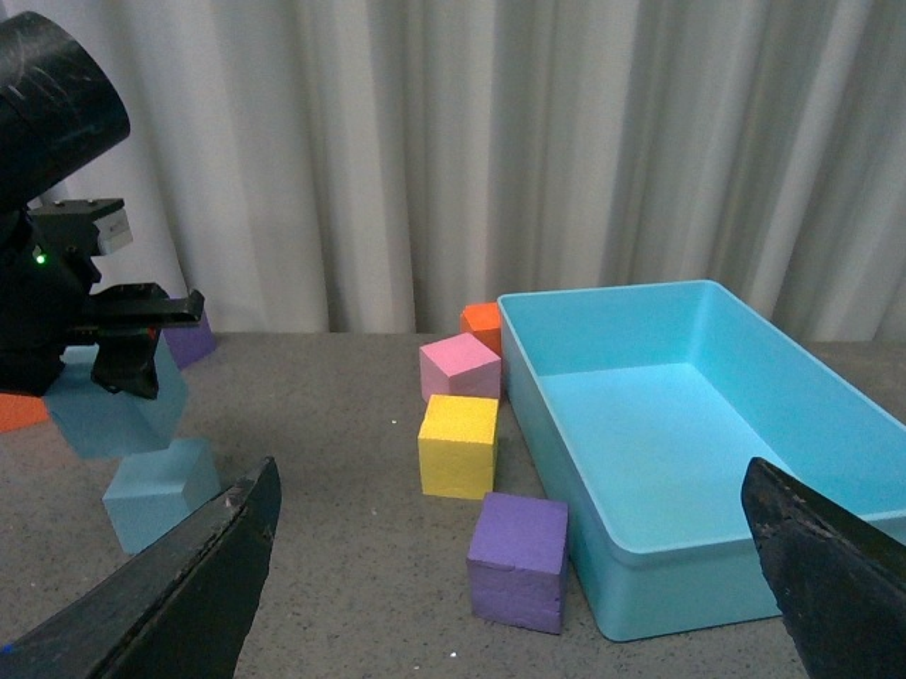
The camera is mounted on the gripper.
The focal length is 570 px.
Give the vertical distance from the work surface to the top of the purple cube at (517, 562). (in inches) 2.5 in
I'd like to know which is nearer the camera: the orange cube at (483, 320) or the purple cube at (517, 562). the purple cube
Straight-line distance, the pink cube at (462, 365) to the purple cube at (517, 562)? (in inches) 8.8 in
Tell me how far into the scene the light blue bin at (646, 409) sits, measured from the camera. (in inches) 22.3 in
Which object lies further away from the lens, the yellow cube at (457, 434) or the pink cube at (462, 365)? the pink cube
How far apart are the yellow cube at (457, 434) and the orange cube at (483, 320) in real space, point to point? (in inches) 8.1 in
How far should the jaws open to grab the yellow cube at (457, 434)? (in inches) 2.4 in
